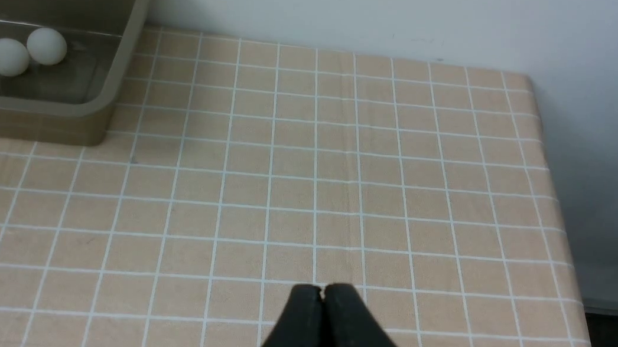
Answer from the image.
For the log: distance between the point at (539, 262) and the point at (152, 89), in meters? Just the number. 0.454
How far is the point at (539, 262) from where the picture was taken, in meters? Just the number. 0.544
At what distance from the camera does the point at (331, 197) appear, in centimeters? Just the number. 55.6
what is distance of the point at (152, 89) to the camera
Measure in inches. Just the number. 23.9
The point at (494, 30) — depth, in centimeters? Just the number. 65.5
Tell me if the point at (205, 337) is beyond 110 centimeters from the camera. no
